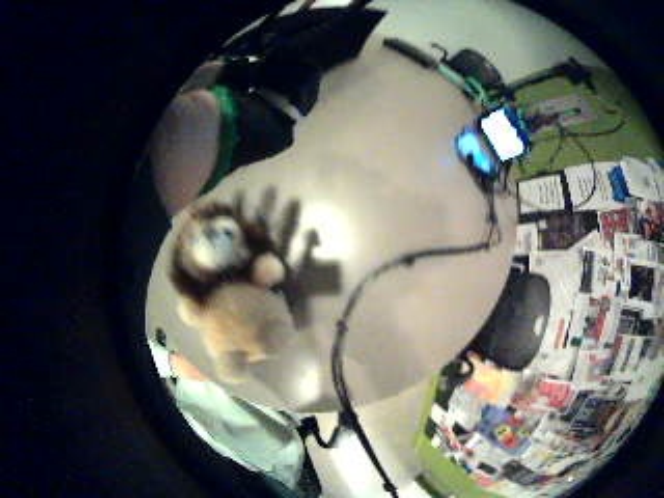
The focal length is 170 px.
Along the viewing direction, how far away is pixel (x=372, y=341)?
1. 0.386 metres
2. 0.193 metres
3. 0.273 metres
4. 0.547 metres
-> 2
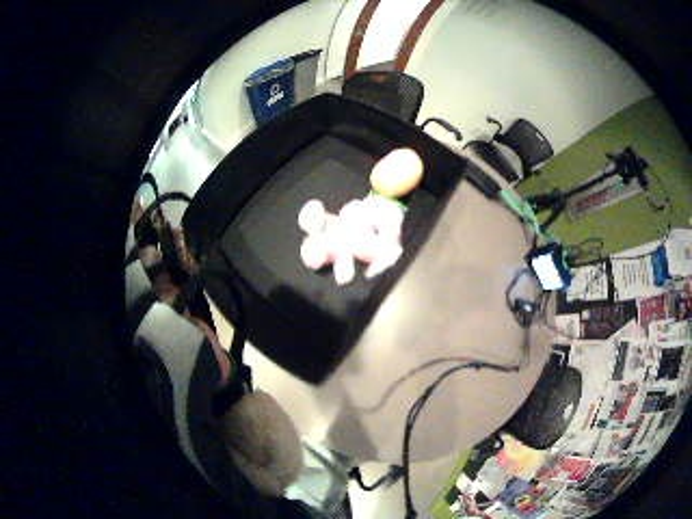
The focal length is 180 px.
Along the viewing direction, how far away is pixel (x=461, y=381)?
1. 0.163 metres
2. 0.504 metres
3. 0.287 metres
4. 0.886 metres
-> 3
